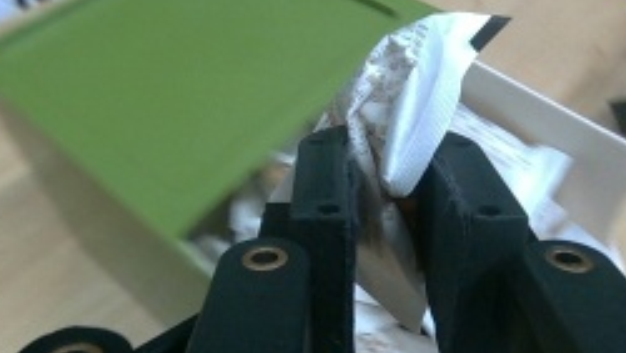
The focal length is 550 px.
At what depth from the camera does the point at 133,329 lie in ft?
0.888

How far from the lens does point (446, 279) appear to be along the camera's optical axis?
0.083 metres

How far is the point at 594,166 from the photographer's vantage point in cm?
20.6

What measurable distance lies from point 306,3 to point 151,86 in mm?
75

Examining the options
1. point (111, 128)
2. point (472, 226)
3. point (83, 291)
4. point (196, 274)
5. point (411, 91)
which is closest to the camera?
point (472, 226)

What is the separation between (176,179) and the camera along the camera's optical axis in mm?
167

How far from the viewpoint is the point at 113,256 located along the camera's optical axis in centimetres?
23.9

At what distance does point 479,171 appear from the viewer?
0.291 ft

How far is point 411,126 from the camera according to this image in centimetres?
9.5

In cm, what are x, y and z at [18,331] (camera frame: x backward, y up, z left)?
(-27.2, -7.6, 14.3)

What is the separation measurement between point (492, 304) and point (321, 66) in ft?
0.447

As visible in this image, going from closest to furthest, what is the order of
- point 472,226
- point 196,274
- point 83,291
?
point 472,226
point 196,274
point 83,291

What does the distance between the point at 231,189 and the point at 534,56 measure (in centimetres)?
30.7

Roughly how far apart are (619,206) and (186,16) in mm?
188

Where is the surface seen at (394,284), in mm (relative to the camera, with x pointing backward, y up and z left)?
(-99, -20, -15)

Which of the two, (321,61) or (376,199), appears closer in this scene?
(376,199)

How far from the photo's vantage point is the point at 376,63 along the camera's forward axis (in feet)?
0.349

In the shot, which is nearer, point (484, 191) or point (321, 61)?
point (484, 191)

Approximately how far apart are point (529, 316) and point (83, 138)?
150 millimetres

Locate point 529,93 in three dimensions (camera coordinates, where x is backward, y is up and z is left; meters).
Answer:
(-0.208, 0.032, -0.085)

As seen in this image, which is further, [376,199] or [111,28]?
[111,28]

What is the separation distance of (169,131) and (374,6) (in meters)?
0.101

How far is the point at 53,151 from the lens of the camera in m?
0.186
